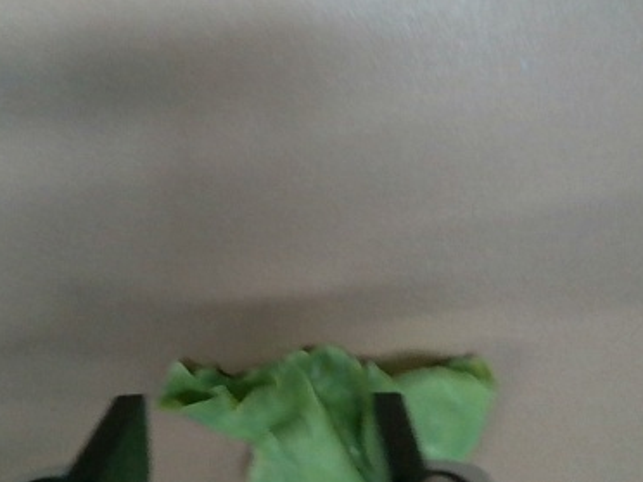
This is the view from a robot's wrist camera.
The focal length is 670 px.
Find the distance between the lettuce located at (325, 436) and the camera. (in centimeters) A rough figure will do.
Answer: 22 cm.
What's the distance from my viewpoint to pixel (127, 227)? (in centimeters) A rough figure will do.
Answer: 21 cm.
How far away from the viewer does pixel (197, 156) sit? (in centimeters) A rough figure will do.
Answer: 21 cm.
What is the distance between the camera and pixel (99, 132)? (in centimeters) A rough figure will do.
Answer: 20 cm.
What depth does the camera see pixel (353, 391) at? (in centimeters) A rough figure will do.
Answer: 23 cm.
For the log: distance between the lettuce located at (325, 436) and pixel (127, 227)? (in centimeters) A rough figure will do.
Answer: 9 cm.
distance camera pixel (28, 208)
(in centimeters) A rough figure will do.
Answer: 21 cm.
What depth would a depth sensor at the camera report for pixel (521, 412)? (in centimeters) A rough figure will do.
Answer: 24 cm.
